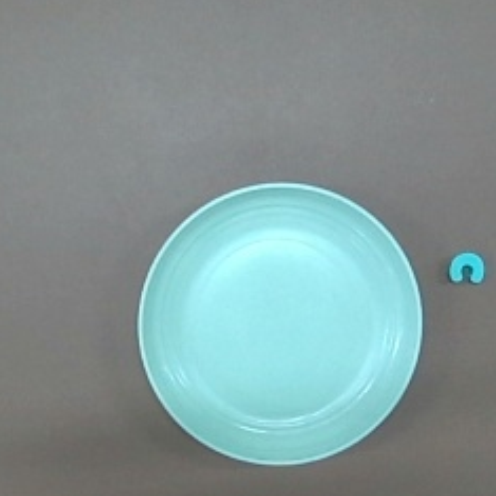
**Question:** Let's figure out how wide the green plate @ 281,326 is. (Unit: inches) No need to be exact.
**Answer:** 8 inches, roughly.

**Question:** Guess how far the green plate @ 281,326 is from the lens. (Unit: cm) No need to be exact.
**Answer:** About 59 centimetres from the camera.

